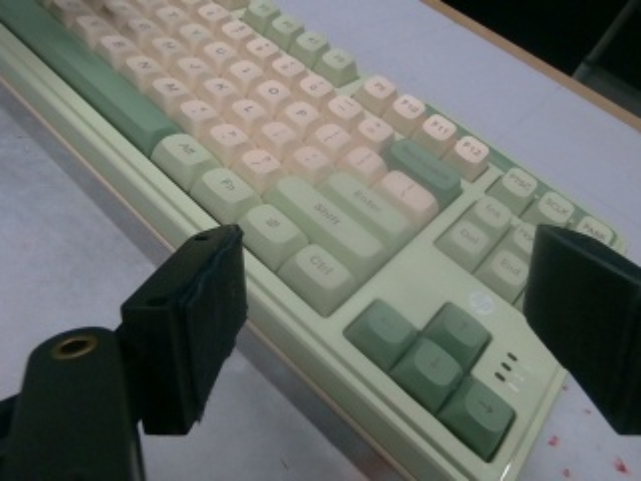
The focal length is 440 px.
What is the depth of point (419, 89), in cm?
31.6
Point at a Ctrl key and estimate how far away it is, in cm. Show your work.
Pixel: (319, 277)
Edges: (296, 255), (341, 300)
Size in the image = sqrt((341 - 296)^2 + (300 - 255)^2) = 64 px
Real size: about 2.2 cm
Distance from the camera = focal length * real size / size in the image = 440 * 2.2 / 64 = 15.1 cm
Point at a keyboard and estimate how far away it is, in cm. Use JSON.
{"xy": [227, 117], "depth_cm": 18.9}
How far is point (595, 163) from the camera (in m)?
0.318
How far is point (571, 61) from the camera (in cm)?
147.7
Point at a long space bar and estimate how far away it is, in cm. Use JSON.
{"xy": [129, 111], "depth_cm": 17.1}
